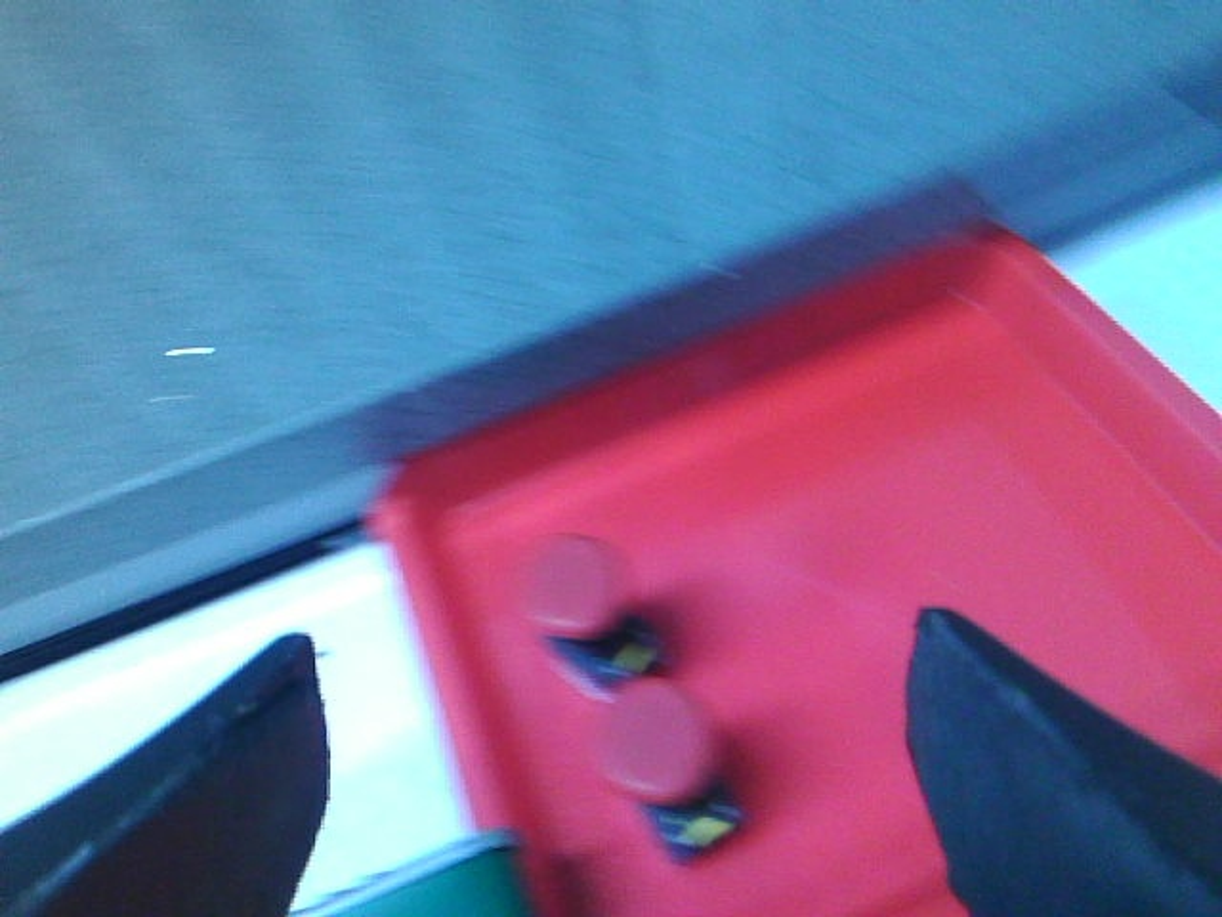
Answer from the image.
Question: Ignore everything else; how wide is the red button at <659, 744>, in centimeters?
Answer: The width across the red button at <659, 744> works out to 3.4 cm.

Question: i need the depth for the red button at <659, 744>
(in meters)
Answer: Relative to the camera, the red button at <659, 744> sits at a depth of 0.284 m.

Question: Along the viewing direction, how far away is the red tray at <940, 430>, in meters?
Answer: From the lens, the red tray at <940, 430> is about 0.419 m away.

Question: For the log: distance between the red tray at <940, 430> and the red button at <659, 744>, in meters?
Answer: Between the red tray at <940, 430> and the red button at <659, 744>, the distance is 0.211 m.

